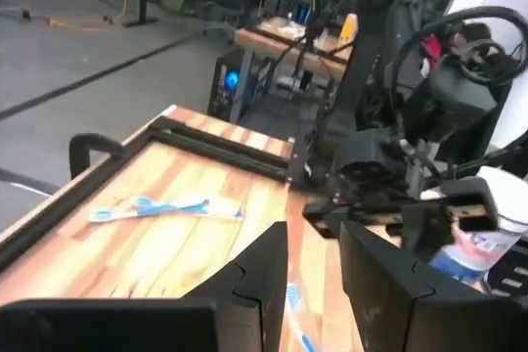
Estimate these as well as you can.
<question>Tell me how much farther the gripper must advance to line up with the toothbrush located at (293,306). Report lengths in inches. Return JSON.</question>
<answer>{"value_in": 10.6}</answer>
